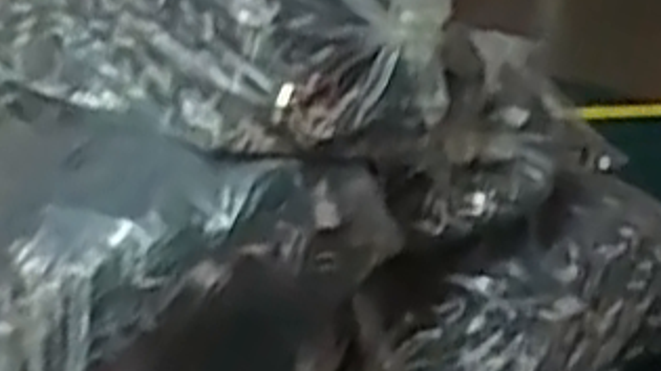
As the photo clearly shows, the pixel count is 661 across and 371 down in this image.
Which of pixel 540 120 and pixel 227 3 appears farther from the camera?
pixel 540 120

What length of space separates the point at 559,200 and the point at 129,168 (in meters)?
0.25

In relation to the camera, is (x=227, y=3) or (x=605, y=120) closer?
(x=227, y=3)

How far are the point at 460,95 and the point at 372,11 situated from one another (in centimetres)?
7.1

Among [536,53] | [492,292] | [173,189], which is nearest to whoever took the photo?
[173,189]

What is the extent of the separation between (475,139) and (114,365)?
8.86 inches

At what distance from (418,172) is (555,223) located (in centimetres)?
9.9

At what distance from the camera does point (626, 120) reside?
3.304ft

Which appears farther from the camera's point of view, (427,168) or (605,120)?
(605,120)

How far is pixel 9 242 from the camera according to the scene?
0.57 m

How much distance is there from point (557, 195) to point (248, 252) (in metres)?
0.21

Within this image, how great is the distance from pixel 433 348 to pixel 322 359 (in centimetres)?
5.7

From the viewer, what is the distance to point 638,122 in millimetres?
1004

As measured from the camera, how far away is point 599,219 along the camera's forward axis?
0.69 metres

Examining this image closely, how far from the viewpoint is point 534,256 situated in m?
0.67

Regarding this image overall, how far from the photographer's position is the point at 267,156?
23.69 inches

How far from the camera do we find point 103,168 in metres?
0.59

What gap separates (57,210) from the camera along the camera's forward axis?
1.865 feet

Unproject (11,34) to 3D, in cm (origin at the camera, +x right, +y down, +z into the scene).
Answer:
(-16.1, -7.7, 65.7)

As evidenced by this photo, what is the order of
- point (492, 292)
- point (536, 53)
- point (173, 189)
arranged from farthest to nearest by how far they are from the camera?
point (536, 53) → point (492, 292) → point (173, 189)

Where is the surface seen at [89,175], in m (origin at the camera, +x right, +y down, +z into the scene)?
(-0.109, -0.005, 0.584)

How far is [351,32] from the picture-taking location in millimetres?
611

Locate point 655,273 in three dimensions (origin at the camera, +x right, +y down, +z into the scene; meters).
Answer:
(0.184, 0.050, 0.693)
